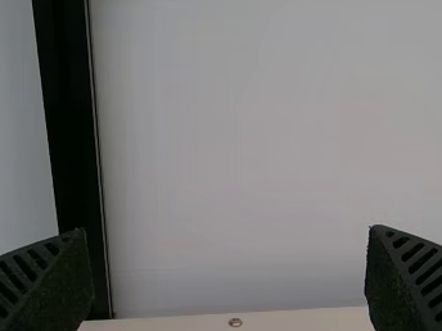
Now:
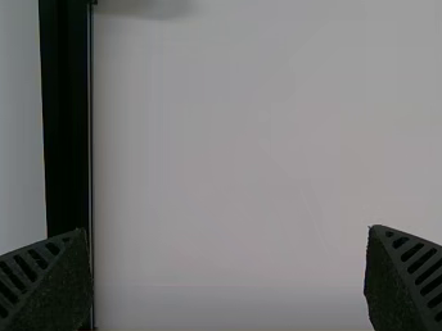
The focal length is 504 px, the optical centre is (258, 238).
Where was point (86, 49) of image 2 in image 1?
[84, 24]
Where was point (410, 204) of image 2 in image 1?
[435, 172]
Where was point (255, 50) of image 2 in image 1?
[266, 14]
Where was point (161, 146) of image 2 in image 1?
[170, 124]
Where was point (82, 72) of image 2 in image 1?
[82, 49]
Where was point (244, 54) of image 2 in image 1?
[255, 19]
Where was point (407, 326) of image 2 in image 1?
on the gripper
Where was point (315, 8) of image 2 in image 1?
out of view
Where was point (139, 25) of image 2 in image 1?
out of view
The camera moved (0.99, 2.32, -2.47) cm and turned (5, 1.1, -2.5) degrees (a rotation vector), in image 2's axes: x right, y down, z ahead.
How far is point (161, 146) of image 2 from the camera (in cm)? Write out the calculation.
Same point in image 1: (170, 124)
Lens distortion: small
Without the rotation = (170, 124) rotated by (-5, -1.1, 2.5) degrees = (166, 165)
Shift in y = 165 - 146 = 19 px
Pixels from centre = 165 - 238 = -73 px
Depth = (focal length × move down - pixels from centre × move ahead) / shift = (504 × 2.32 - (-73) × (-2.47)) / 19 = (1169.28 - 180.31) / 19 = 988.97 / 19 = 52.1 cm
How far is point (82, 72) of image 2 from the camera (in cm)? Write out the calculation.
Same point in image 1: (82, 49)
Lens distortion: small
Without the rotation = (82, 49) rotated by (-5, -1.1, 2.5) degrees = (84, 89)
Shift in y = 89 - 72 = 17 px
Pixels from centre = 89 - 238 = -149 px
Depth = (focal length × move down - pixels from centre × move ahead) / shift = (504 × 2.32 - (-149) × (-2.47)) / 17 = (1169.28 - 368.03) / 17 = 801.25 / 17 = 47.1 cm
